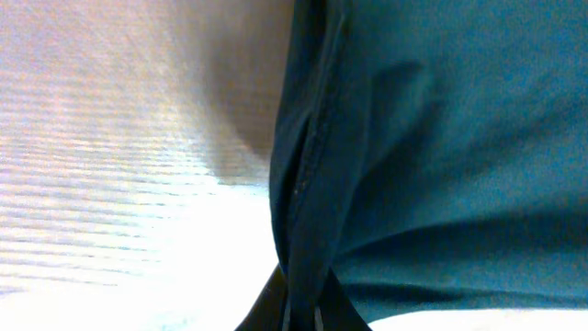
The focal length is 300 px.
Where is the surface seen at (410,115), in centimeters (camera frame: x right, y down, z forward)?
(6.5, -2.9, 17.1)

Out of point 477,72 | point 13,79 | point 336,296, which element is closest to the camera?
point 336,296

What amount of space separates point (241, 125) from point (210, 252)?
72 millimetres

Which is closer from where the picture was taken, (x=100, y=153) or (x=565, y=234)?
(x=100, y=153)

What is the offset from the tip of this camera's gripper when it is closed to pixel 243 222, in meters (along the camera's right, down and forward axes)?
(-0.028, -0.003, 0.068)

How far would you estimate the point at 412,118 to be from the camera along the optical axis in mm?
171

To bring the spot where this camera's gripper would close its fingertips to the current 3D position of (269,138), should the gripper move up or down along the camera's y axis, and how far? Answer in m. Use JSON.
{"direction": "up", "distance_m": 0.048}

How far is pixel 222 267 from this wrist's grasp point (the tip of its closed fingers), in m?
0.086

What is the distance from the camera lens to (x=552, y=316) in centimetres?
18.9

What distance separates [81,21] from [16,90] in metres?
0.046

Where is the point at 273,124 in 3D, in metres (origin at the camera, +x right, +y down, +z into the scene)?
(-0.012, -0.021, 0.155)

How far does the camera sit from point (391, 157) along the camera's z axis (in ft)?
0.571

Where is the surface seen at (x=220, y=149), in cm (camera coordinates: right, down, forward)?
(-3.9, -0.9, 15.5)

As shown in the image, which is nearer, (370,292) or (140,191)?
(140,191)

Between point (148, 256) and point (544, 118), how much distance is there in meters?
0.242

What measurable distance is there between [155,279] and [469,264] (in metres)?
0.187

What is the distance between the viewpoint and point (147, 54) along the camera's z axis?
0.143 meters

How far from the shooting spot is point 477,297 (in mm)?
189

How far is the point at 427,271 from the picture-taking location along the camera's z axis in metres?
0.180

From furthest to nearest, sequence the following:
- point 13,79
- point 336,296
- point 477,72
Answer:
1. point 477,72
2. point 13,79
3. point 336,296

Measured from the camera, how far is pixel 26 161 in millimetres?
148

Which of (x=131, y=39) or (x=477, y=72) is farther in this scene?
(x=477, y=72)

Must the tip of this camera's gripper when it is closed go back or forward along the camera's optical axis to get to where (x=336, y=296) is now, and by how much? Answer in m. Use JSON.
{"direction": "back", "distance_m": 0.029}

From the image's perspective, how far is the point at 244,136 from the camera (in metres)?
0.154

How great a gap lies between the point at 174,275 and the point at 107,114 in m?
0.092

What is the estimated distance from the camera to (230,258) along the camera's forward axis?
0.167 meters

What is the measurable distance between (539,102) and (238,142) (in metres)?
0.176
